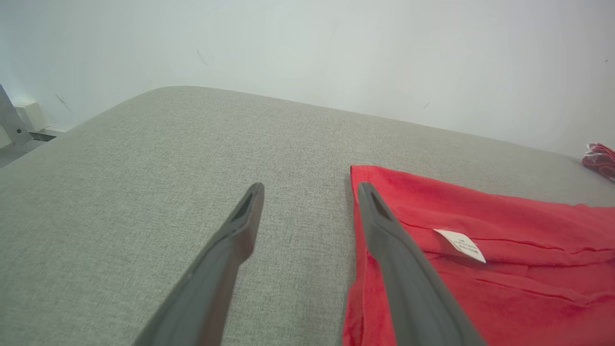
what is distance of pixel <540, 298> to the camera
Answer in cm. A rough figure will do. 18
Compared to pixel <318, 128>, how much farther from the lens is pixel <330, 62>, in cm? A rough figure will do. 22
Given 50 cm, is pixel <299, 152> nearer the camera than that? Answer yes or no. Yes
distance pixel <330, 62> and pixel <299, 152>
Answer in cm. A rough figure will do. 39
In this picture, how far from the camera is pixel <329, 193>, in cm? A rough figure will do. 24
